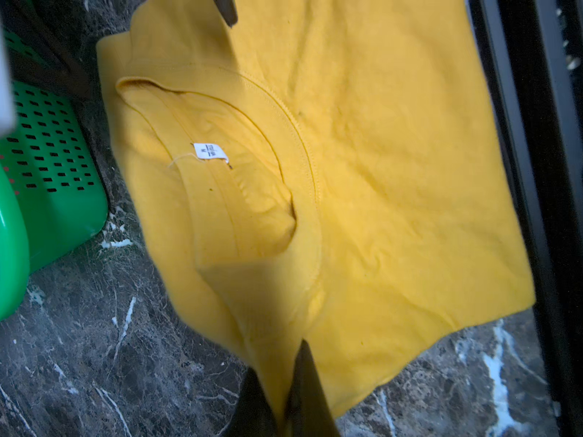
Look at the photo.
When the point at 375,164 and the point at 41,380 are compared by camera distance, the farther is the point at 41,380.
The point at 31,210 appears at a camera distance of 153 mm.
The range from the camera to the point at 516,108 is 147 mm.
The scene depth at the point at 495,241 is 155 mm.
The point at 466,268 appears at a camera distance of 160 mm.
